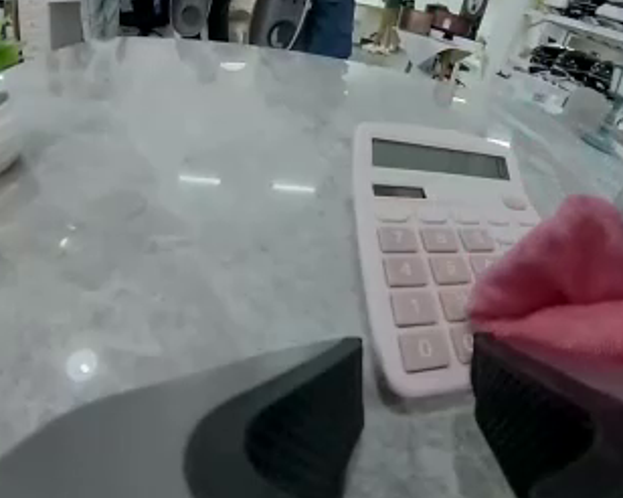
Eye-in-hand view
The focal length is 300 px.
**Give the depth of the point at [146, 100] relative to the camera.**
Approximately 27.4 cm.

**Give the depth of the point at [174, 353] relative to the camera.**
Approximately 11.6 cm.

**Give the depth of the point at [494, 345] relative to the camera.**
Approximately 8.5 cm.

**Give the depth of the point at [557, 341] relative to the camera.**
Approximately 7.6 cm.

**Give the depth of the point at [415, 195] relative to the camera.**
Approximately 15.5 cm.

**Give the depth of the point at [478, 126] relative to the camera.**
Approximately 34.1 cm.

